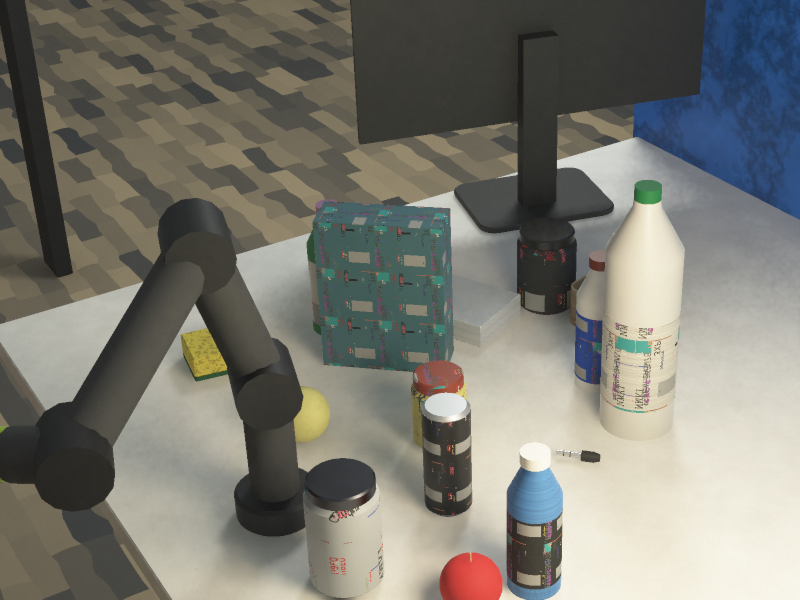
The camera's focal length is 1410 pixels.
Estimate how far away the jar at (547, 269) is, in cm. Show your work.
True span ≈ 13.1 cm
Opposite edges: (547, 217), (547, 314)
Span in pixels = 314 - 217 = 97 px
Distance from the camera = focal length × true span / span in pixels = 1410 × 13.1 / 97 = 190.4 cm
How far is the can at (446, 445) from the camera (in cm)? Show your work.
True span ≈ 14.0 cm
Opposite edges: (445, 393), (448, 516)
Span in pixels = √((448 - 445)² + (516 - 393)²) = 123 px
Distance from the camera = focal length × true span / span in pixels = 1410 × 14.0 / 123 = 160.5 cm
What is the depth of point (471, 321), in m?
1.857
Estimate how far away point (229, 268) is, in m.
1.374
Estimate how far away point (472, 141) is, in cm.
400.9
